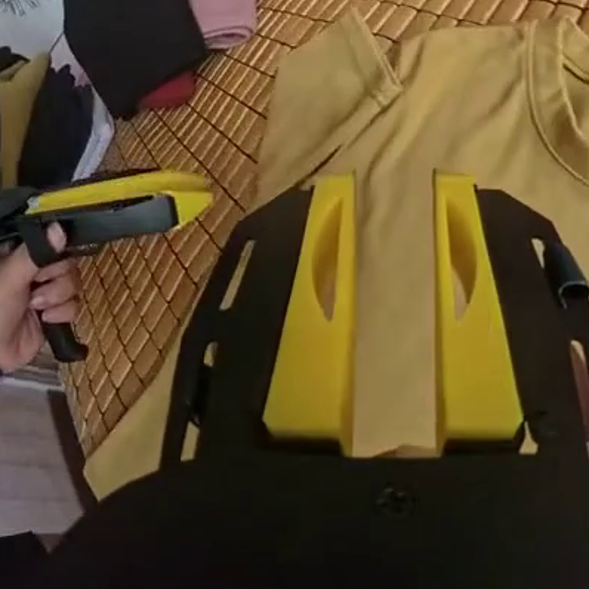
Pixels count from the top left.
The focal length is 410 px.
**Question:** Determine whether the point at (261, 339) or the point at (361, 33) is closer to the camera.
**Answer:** It's the point at (261, 339).

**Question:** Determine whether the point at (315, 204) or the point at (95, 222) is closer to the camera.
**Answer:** It's the point at (315, 204).

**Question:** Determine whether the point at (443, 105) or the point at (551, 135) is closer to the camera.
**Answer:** It's the point at (551, 135).

